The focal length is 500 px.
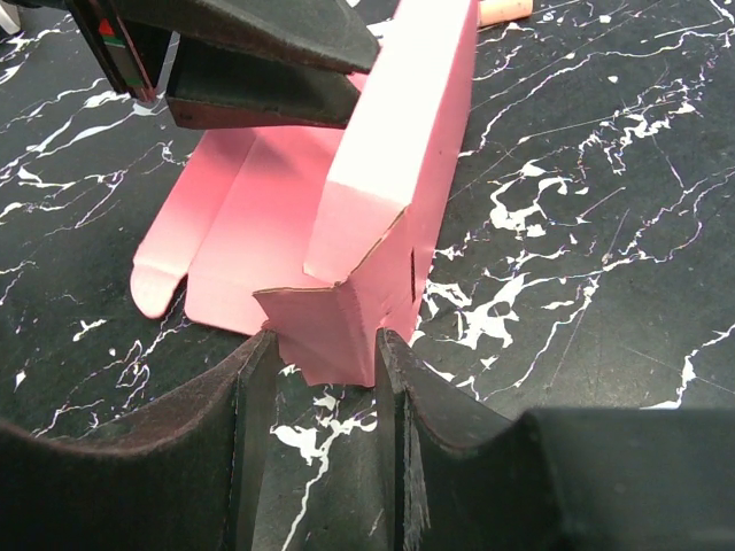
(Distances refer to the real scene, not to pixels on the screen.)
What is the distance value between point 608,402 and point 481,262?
0.071 metres

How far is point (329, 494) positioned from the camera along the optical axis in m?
0.174

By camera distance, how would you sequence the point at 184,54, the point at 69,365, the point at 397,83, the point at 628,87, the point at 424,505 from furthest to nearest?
the point at 628,87 > the point at 69,365 > the point at 184,54 > the point at 397,83 > the point at 424,505

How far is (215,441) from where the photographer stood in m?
0.080

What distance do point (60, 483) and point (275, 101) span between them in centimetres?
16.8

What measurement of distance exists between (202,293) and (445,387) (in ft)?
0.493

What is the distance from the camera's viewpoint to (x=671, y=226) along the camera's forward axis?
0.211 meters

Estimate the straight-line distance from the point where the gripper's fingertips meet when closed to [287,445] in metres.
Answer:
0.059

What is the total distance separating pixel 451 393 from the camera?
9.2 cm

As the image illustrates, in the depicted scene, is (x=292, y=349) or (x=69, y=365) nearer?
(x=292, y=349)

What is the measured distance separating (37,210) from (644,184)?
0.302 m

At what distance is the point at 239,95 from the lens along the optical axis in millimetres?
186

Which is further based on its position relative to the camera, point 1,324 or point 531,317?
point 1,324

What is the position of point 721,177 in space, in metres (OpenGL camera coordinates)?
(0.153, 0.042, -0.220)

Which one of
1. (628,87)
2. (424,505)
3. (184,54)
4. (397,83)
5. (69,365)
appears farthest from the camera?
(628,87)

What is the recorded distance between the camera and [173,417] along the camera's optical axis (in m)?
0.079

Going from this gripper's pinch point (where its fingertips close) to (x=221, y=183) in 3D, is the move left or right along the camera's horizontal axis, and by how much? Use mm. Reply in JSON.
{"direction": "left", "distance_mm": 59}

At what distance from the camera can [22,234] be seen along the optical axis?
253 mm

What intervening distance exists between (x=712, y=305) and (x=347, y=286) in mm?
150

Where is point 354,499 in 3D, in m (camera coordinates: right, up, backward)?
(-0.005, -0.078, -0.172)

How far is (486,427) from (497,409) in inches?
4.51

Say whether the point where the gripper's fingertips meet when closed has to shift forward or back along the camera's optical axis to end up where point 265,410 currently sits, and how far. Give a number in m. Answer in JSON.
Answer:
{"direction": "back", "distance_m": 0.018}

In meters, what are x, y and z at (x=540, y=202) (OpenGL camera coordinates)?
(0.077, 0.032, -0.224)

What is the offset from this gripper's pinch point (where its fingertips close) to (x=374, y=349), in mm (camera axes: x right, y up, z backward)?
(16, -5, -13)

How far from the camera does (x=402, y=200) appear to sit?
0.443 feet

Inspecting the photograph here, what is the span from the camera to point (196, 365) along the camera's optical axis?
20.4 centimetres

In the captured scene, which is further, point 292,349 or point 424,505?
point 292,349
